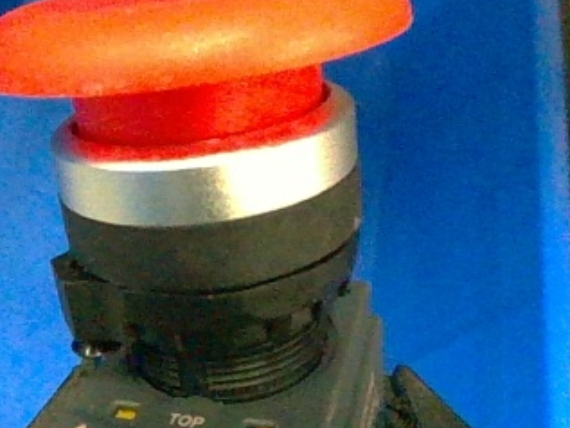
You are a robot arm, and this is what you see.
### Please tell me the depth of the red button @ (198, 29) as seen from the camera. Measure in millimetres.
61 mm

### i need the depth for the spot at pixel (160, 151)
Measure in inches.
2.6 in

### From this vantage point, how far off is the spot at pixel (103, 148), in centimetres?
6.9 cm

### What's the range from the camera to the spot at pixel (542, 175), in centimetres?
36.1 cm

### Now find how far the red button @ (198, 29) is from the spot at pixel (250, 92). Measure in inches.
0.3 in

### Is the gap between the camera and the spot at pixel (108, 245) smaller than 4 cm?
no

